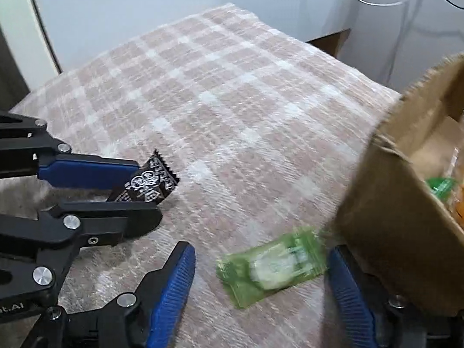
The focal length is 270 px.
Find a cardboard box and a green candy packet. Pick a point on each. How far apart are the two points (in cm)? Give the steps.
Cardboard box: pixel (408, 236), depth ≈ 8.3 cm
Green candy packet: pixel (273, 266), depth ≈ 11.9 cm
Gap across the image ≈ 5.1 cm
Depth gap = 11.9 - 8.3 = 3.6 cm
Straight-line distance = sqrt(gap across the image^2 + depth gap^2) = sqrt(5.1^2 + 3.6^2) = 6.2 cm
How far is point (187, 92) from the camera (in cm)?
18.6
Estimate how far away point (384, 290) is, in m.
0.08
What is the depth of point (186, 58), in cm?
21.4
